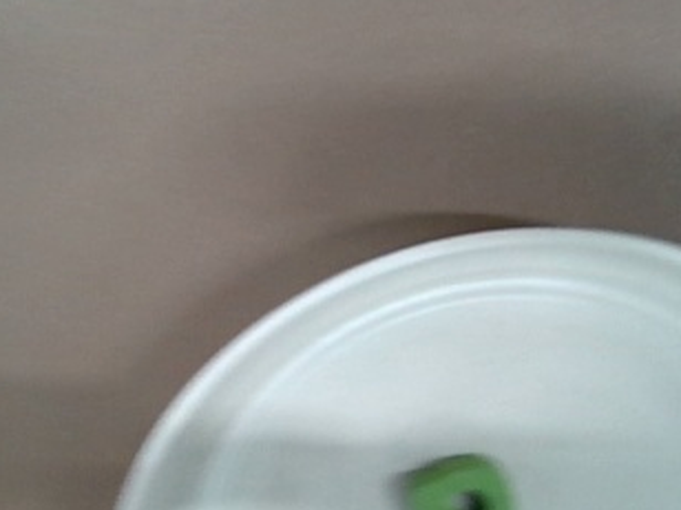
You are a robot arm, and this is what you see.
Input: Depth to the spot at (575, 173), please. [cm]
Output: It's 20.0 centimeters away.
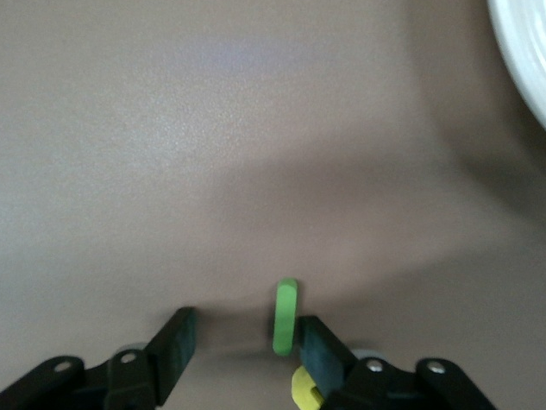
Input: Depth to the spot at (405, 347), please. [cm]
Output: It's 14.3 centimeters away.
